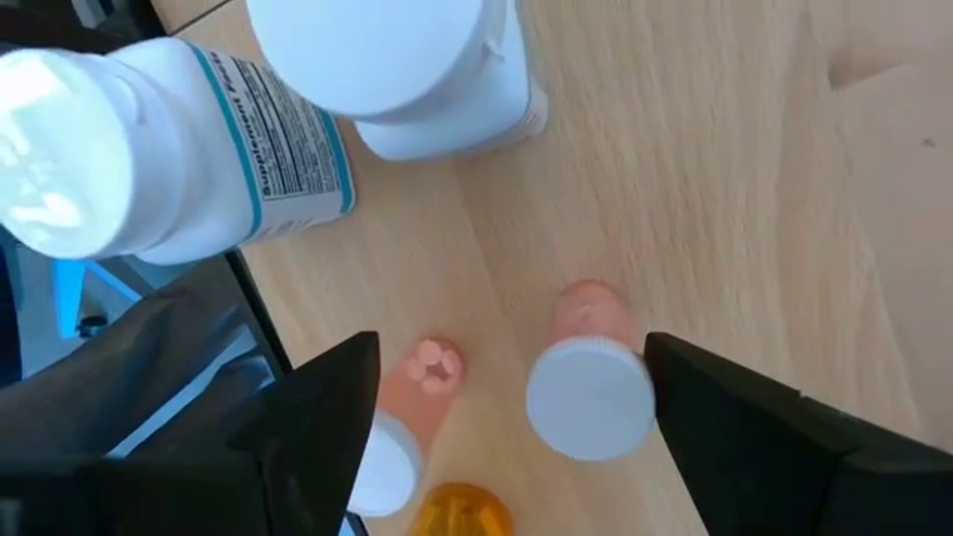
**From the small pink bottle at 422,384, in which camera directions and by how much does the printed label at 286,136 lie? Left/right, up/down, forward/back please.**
left 34 mm / up 76 mm / back 31 mm

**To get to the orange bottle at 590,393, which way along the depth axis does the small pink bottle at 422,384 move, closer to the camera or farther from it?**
closer

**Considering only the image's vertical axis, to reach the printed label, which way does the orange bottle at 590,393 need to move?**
up

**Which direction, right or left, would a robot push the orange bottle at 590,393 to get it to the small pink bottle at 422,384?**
left

